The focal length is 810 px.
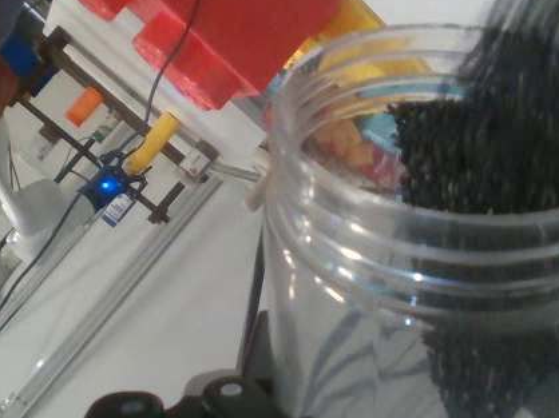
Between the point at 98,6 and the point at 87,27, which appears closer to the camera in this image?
the point at 98,6

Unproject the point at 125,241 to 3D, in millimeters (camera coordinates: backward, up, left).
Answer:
(-2873, -115, 552)

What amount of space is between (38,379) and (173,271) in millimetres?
566

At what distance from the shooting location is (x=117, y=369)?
2286 millimetres

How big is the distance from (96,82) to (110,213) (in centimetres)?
35.6

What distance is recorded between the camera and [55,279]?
3197 mm

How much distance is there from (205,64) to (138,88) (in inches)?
44.53

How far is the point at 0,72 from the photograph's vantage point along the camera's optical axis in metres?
0.994

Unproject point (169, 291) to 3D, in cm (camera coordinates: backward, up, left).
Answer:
(-235.9, -24.4, 32.3)

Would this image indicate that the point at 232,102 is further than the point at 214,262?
No

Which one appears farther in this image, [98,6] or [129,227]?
[129,227]

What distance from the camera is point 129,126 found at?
89.10 inches

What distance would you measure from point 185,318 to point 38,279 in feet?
4.420

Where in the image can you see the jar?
[445,271]

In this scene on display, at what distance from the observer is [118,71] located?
6.352ft

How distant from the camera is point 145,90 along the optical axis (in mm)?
1879

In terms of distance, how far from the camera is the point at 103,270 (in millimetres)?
2855

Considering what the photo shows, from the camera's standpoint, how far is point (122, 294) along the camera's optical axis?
8.383ft
